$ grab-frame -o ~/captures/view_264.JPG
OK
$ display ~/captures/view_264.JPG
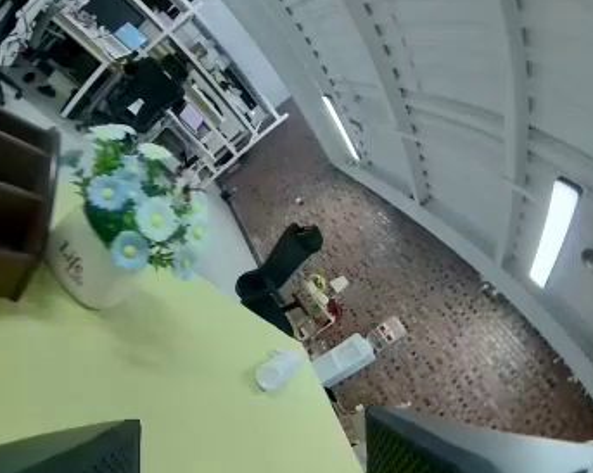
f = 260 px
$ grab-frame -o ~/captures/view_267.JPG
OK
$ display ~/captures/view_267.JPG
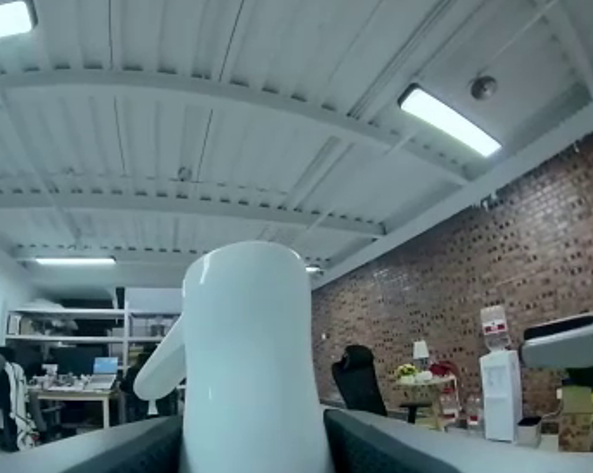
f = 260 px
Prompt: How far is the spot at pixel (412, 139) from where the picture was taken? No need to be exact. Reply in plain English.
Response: About 2.5 m from the camera.

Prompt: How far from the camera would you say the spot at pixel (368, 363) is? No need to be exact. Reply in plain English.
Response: The camera is 1.8 m from the spot at pixel (368, 363).

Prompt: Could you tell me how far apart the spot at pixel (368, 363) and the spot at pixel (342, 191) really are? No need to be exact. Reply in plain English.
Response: My estimate is 2.0 m.

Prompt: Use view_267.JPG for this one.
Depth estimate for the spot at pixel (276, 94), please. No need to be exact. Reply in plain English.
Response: Around 1.9 m.

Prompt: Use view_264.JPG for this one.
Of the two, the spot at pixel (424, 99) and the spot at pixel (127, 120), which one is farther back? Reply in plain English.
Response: The spot at pixel (424, 99) is farther.

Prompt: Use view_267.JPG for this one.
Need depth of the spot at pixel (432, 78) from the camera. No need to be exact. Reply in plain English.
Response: Looks like 1.9 m.

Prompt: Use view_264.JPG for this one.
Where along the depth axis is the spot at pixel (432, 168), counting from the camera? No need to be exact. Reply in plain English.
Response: Depth: 3.3 m.

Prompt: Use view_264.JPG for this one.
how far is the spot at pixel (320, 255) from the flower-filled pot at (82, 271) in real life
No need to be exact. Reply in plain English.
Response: Best guess: 3.8 m.

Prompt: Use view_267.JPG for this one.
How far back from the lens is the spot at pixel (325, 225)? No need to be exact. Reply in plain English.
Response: Depth: 3.5 m.

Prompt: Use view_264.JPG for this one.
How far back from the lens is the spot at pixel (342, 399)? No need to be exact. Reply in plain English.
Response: Estimated at 2.6 m.

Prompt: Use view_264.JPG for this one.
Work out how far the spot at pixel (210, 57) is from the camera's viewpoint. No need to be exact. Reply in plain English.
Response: About 3.1 m from the camera.

